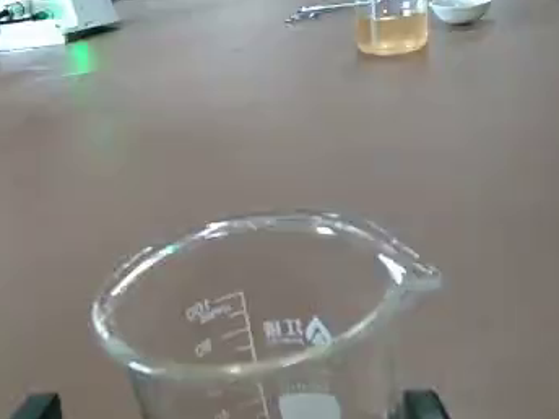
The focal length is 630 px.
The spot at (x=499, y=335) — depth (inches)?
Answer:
8.2 in
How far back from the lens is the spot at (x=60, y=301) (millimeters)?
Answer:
265 mm
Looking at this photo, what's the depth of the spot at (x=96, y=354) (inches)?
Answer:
8.9 in
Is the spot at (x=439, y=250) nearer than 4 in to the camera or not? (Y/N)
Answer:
N
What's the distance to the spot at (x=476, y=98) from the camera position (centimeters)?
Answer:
44.2 cm
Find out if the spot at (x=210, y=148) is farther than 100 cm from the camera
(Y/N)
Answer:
N
